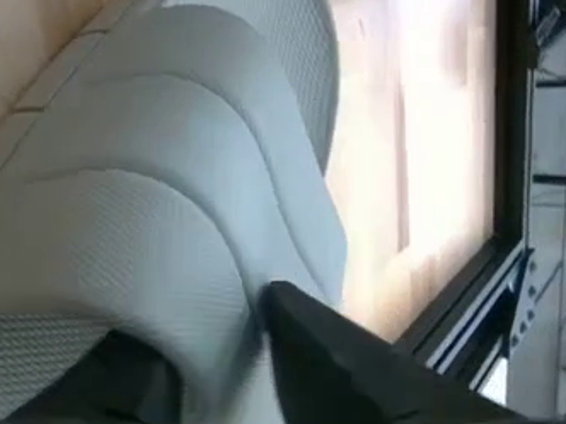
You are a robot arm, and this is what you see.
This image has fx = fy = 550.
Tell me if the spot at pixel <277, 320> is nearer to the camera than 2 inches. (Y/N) N
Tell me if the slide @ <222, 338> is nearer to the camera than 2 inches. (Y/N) N
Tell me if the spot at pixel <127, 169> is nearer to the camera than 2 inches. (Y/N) N
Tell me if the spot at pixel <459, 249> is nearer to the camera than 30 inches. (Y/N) Y
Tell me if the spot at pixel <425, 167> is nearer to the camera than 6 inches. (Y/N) N
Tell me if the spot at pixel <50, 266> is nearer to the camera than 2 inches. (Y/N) N
